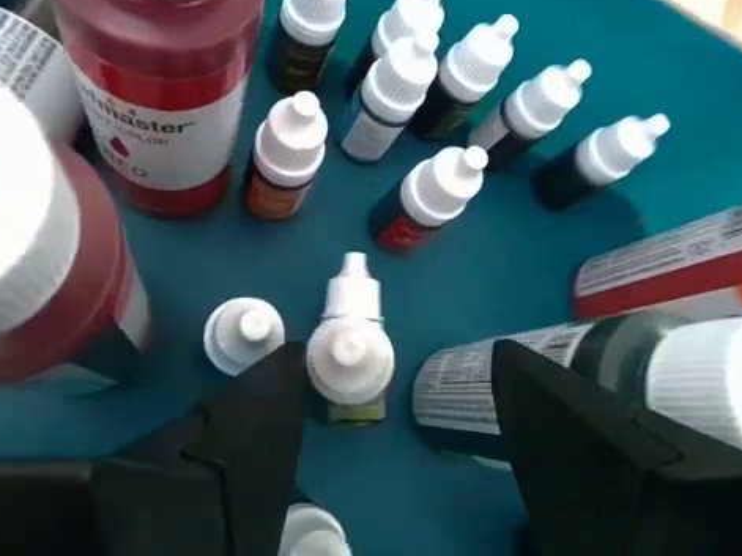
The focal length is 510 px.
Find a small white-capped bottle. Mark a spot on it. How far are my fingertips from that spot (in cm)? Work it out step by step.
Where the fingertips would meet: pixel (403, 367), depth ≈ 11.0 cm
Small white-capped bottle: pixel (616, 147), depth ≈ 16.3 cm
Forward = object depth − fingertip depth = 16.3 − 11.0 = 5.3 cm
Right of the fingertips ≈ 7.3 cm
Down from the fingertips ≈ -6.1 cm
Distance = √(forward² + right² + down²) = √(5.3² + 7.3² + (-6.1)²) = 10.9 cm
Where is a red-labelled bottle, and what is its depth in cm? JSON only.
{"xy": [158, 43], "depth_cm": 7.8}
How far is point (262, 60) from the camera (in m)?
0.17
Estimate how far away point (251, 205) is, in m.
0.16
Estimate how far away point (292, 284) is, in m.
0.16
